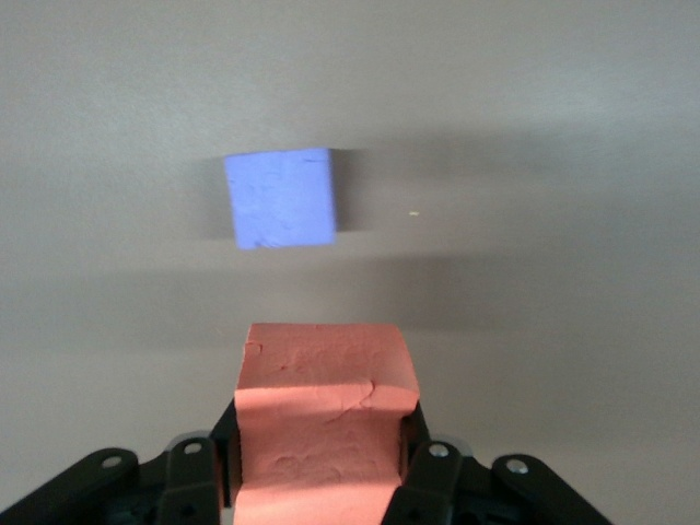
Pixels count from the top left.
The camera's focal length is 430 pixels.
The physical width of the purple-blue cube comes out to 2.5 inches.
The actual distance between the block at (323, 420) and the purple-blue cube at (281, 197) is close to 6.1 inches.
